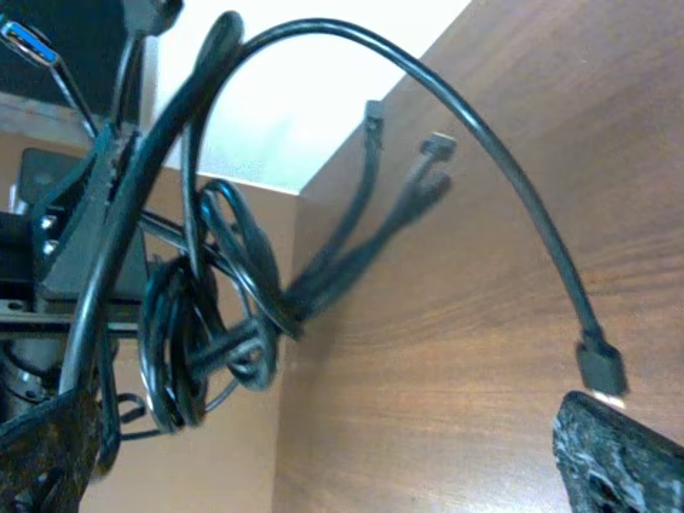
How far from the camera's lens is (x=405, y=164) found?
67.9 centimetres

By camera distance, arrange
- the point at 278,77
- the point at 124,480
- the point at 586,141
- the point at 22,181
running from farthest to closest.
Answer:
the point at 124,480 → the point at 278,77 → the point at 586,141 → the point at 22,181

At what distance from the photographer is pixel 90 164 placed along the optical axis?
0.213 m

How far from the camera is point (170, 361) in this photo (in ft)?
0.565

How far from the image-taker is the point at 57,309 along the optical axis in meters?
0.211

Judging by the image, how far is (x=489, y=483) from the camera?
0.430m

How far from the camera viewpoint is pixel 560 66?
0.437 metres

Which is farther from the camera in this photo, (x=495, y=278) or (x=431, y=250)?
(x=431, y=250)

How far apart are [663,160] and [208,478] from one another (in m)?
0.920

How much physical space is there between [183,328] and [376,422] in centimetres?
50.5

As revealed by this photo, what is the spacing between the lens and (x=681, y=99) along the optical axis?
1.083ft

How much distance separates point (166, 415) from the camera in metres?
0.169

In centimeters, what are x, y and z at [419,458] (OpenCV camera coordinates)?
(8.8, 23.0, 52.9)

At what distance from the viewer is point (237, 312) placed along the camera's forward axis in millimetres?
1027

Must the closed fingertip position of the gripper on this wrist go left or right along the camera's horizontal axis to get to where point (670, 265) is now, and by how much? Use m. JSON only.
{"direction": "right", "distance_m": 0.225}

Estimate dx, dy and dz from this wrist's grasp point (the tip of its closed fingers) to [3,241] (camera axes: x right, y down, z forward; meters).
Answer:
(-0.167, -0.042, 0.130)

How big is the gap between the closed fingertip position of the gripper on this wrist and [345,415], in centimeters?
65.4

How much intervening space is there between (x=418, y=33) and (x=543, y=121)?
11.52 inches

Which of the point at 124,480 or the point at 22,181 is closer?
the point at 22,181

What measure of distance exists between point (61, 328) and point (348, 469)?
0.557 metres

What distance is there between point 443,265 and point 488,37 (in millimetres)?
275

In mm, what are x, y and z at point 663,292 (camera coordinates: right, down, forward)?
(217, 25, 318)

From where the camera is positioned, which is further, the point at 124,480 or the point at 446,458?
the point at 124,480

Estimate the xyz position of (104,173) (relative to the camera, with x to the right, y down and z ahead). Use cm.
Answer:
(-10.6, -3.7, 20.1)

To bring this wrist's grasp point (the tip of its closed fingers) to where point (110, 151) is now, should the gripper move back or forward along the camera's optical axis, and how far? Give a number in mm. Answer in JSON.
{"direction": "forward", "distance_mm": 107}

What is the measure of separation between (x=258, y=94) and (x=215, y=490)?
30.25 inches

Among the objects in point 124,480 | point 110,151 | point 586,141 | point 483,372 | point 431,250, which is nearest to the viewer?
point 110,151
